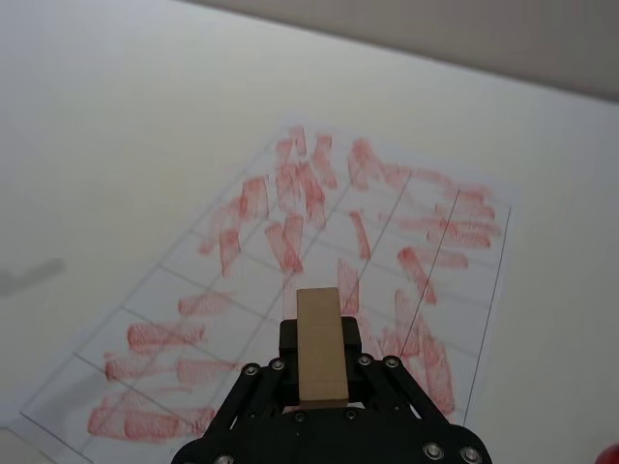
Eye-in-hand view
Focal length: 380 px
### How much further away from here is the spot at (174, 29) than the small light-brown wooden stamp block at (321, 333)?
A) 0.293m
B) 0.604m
A

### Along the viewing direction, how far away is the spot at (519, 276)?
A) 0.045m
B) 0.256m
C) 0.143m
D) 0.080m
B

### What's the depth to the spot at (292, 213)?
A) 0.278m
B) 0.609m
A

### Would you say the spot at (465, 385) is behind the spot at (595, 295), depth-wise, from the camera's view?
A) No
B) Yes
A

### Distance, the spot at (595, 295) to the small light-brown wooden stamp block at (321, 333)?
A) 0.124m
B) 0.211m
B

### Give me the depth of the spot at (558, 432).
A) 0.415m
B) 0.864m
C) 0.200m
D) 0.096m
C

